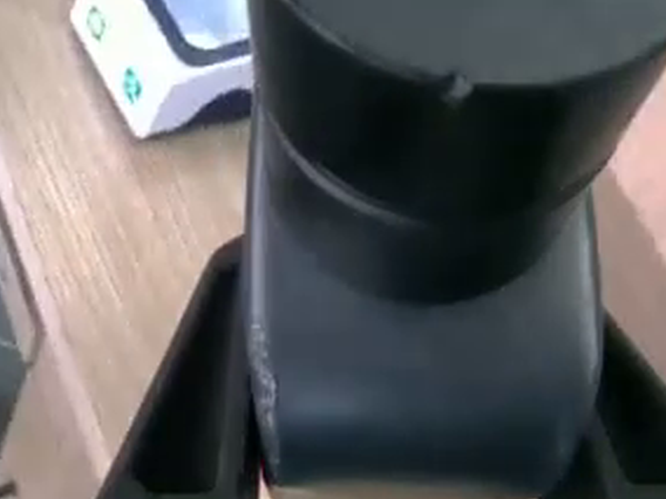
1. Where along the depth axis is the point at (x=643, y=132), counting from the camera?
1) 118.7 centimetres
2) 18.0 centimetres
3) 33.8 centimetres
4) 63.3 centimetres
4
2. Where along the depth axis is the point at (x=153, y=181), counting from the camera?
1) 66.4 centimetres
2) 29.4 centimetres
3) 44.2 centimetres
3
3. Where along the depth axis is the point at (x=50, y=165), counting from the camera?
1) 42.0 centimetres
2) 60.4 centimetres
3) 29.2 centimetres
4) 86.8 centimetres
1
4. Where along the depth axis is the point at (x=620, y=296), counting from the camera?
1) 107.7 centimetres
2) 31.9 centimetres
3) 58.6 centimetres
3
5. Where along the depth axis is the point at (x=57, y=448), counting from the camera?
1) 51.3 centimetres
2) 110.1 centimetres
1
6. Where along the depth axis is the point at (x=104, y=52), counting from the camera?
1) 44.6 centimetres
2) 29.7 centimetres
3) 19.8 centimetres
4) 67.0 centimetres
1
